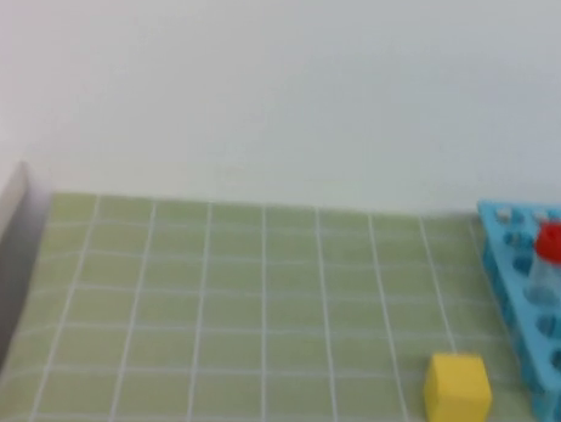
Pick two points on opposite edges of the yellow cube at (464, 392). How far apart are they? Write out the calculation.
Actual size: about 5.0 cm
Endpoints: (424, 392), (491, 392)
Size in pixels = 491 - 424 = 67 px
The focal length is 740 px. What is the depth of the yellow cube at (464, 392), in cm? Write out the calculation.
Distance = focal length * actual size / size in pixels = 740 * 5.0 / 67 = 55.2 cm
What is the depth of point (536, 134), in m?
0.713
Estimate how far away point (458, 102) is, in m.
0.690
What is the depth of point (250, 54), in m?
0.654
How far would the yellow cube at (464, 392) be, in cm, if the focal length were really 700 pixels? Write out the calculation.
Distance = focal length * actual size / size in pixels = 700 * 5.0 / 67 = 52.2 cm
